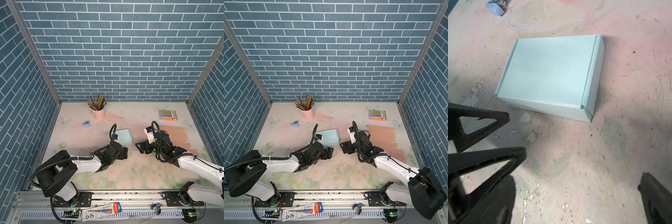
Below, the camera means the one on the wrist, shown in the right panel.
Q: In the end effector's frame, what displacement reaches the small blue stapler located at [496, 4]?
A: For the jaws to reach the small blue stapler located at [496, 4], they need to travel 7.4 inches left, 4.1 inches up and 14.4 inches forward.
